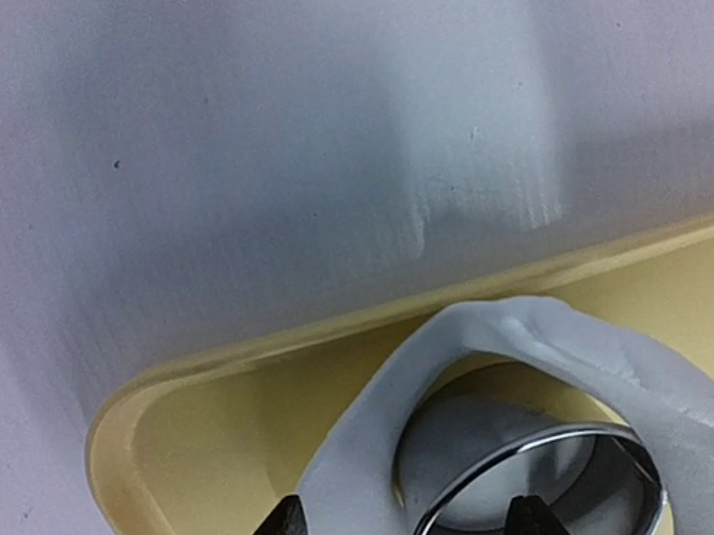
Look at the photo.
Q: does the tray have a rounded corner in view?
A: Yes, its corner on the left is rounded.
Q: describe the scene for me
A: A yellowish tray with rounded corners sits on a pale, slightly glossy surface. In it, a smooth whitish strip curves around a round, shiny-rimmed metal object. Dark tips, probably the gripper's, poke in at the bottom edge.
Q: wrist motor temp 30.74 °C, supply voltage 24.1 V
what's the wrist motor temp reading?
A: 30.74 °C
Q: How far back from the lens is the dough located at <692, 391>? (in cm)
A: The dough located at <692, 391> sits about 7.5 cm away.
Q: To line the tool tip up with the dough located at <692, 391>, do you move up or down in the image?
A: Up, in its own frame.
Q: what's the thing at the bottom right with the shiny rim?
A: a round metal ring or cup
